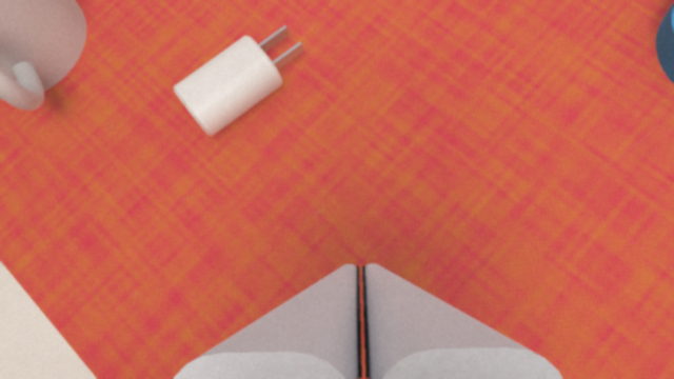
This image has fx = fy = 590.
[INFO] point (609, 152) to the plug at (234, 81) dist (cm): 17.4
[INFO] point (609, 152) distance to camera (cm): 26.3
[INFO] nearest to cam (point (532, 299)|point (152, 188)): point (532, 299)
